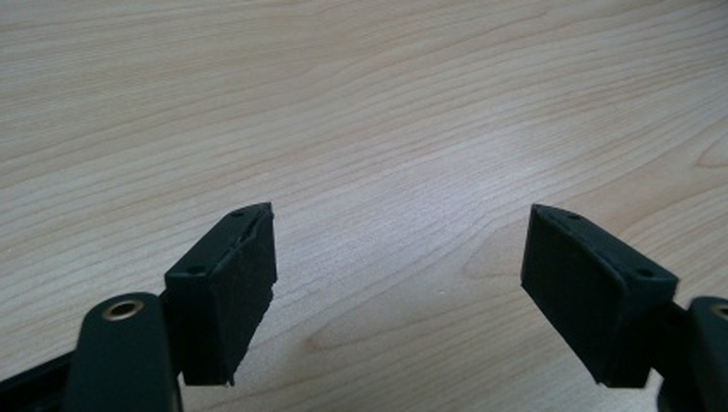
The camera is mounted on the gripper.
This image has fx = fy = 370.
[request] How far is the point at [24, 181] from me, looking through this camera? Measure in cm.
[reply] approx. 14.9 centimetres
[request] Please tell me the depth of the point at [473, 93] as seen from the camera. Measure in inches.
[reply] approx. 7.5 inches
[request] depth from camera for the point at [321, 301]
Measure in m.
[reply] approx. 0.128 metres
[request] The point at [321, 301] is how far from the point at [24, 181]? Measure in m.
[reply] approx. 0.131 metres
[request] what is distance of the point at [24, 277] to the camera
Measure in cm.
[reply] approx. 12.8 centimetres
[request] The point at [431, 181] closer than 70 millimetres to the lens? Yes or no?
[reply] no
